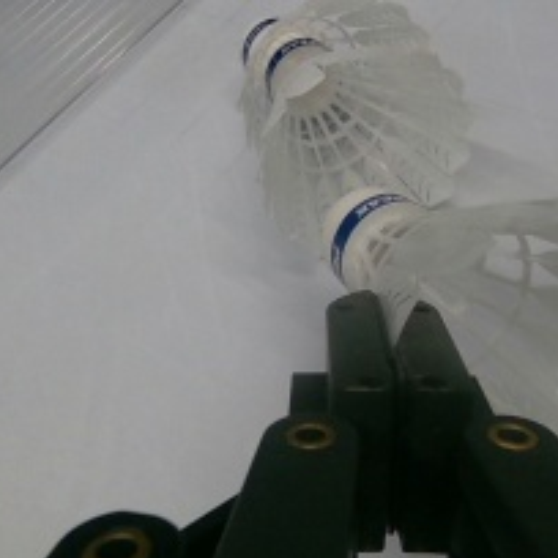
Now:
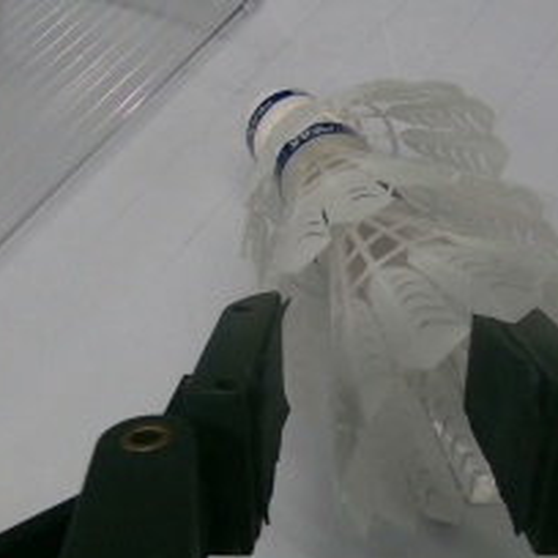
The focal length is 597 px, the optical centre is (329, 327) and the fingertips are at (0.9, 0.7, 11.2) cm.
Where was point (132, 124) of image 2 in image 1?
[141, 46]
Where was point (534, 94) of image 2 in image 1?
[457, 17]
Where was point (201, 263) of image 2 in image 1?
[197, 146]
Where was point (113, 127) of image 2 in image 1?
[124, 49]
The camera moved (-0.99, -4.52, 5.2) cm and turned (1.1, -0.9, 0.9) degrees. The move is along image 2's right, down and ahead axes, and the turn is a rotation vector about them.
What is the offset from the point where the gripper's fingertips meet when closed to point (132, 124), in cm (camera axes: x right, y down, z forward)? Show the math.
In image 1: (141, 46)
Lens distortion: small
Without the rotation = (141, 46) rotated by (-1.1, 0.9, -0.9) degrees = (149, 64)
Shift in y = 64 − 124 = -60 px
Pixels from centre = 64 − 327 = -263 px
Depth = (focal length × move down − pixels from centre × move ahead) / shift = (597 × (-4.52) − (-263) × 5.2) / (-60) = (-2698.44 − (-1367.6)) / (-60) = -1330.84 / (-60) = 22.2 cm
Right of the camera = (x − centre x) × depth / focal length = (132 − 329) × 22.2 / 597 = -7.3 cm
Down from the camera = (y − centre y) × depth / focal length = (124 − 327) × 22.2 / 597 = -7.5 cm
Offset = (right, down, depth) − fingertips = (-7.3, -7.5, 22.2) − (0.9, 0.7, 11.2) = (-8.2, -8.2, 11.0) cm
Between the fingers? no
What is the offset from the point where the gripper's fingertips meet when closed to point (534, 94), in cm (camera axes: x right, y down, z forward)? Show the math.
In image 1: (457, 17)
Lens distortion: small
Without the rotation = (457, 17) rotated by (-1.1, 0.9, -0.9) degrees = (461, 28)
Shift in x = 461 − 534 = -73 px
Pixels from centre = 461 − 329 = 132 px
Depth = (focal length × move right − pixels from centre × move ahead) / shift = (597 × (-0.99) − 132 × 5.2) / (-73) = (-591.03 − 686.4) / (-73) = -1277.43 / (-73) = 17.5 cm
Right of the camera = (x − centre x) × depth / focal length = (534 − 329) × 17.5 / 597 = 6.0 cm
Down from the camera = (y − centre y) × depth / focal length = (94 − 327) × 17.5 / 597 = -6.8 cm
Offset = (right, down, depth) − fingertips = (6.0, -6.8, 17.5) − (0.9, 0.7, 11.2) = (5.1, -7.5, 6.3) cm
Between the fingers? no
